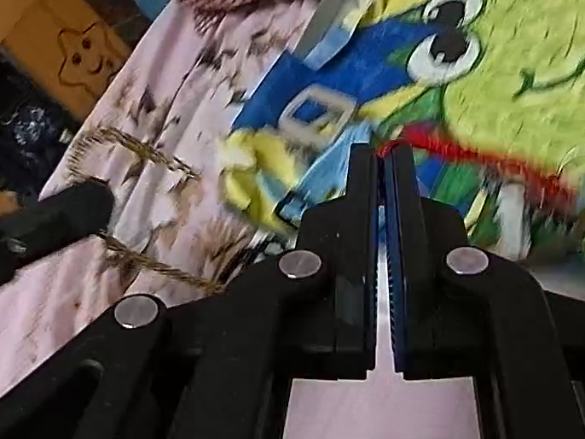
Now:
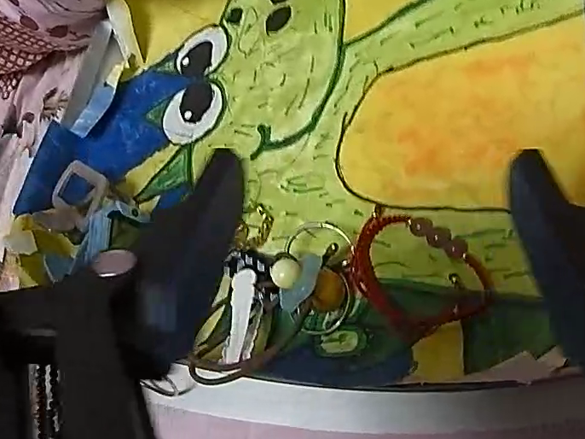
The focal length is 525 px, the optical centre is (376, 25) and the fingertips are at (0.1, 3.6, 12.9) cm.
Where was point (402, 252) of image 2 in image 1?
out of view
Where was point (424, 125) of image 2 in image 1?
out of view
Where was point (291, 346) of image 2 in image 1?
[557, 253]
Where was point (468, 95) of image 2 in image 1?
out of view
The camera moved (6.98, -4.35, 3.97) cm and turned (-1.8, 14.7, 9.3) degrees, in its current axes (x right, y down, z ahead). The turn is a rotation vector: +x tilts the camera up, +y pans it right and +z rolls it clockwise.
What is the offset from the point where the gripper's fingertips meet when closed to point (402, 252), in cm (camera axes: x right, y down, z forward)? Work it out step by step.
Match in image 1: out of view, so can't triangulate
Depth: about 18.6 cm
Right of the camera: about 1.0 cm
Down from the camera: about 8.6 cm
From the fingertips = (right, down, depth) - fingertips = (1.0, 8.6, 18.6) - (0.1, 3.6, 12.9) = (0.9, 5.0, 5.7) cm
Would closing now pinch that exact spot? no
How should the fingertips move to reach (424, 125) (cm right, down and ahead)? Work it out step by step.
Match in image 1: out of view, so can't triangulate
Depth: about 21.6 cm
Right of the camera = (x - centre x) * depth / focal length = (424 - 376) * 21.6 / 525 = 2.0 cm
Down from the camera = (y - centre y) * depth / focal length = (125 - 25) * 21.6 / 525 = 4.1 cm
From the fingertips = (right, down, depth) - fingertips = (2.0, 4.1, 21.6) - (0.1, 3.6, 12.9) = (1.9, 0.5, 8.7) cm
Would closing now pinch that exact spot? no
